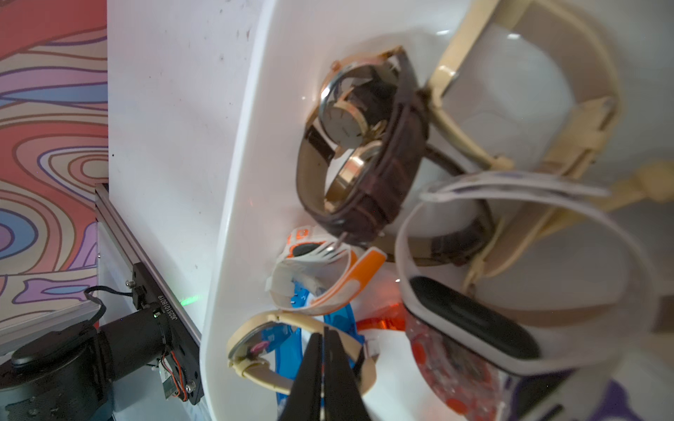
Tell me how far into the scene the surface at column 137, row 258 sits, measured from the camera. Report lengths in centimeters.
36.0 centimeters

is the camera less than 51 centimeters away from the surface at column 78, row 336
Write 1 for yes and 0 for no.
1

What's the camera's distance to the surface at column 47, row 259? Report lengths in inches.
17.2 inches

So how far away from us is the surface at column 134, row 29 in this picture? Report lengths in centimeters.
28.0 centimeters

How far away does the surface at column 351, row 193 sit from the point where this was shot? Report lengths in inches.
2.9 inches

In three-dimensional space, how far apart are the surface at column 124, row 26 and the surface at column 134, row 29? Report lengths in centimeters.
3.2 centimeters

